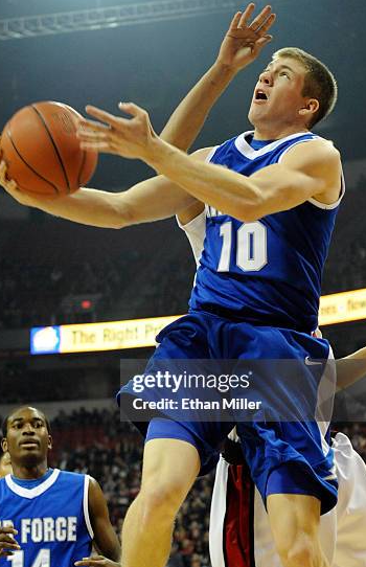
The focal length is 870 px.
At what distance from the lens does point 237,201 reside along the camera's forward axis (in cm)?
277

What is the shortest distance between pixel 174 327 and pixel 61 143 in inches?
30.5

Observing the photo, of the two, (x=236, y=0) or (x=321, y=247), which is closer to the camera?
(x=321, y=247)

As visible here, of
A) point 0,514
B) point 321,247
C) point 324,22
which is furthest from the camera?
point 324,22

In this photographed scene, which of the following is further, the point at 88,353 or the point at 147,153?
the point at 88,353

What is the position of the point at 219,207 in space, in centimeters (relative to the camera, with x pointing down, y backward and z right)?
(-24, -279, 12)

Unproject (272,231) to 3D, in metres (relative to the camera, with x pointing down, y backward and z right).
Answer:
(-0.19, -3.17, 0.33)

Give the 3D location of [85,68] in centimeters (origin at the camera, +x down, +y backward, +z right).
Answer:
(-472, -1897, -215)

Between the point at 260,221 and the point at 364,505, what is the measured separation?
1309 mm

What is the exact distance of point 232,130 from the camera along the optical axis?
2049 cm

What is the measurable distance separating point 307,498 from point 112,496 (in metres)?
13.4

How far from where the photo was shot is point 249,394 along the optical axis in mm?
2986

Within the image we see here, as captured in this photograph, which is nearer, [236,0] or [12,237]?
[236,0]

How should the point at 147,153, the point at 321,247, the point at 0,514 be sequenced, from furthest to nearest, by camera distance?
1. the point at 0,514
2. the point at 321,247
3. the point at 147,153

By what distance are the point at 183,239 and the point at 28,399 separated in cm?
547

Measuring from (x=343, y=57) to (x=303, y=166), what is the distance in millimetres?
15552

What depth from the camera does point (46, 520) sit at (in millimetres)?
4588

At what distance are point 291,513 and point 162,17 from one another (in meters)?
12.1

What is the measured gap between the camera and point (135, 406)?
3.03 m

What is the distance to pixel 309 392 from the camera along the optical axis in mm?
3062

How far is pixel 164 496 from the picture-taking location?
2.73 metres

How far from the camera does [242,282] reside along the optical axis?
3146 millimetres

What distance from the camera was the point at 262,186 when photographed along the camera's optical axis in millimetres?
2842
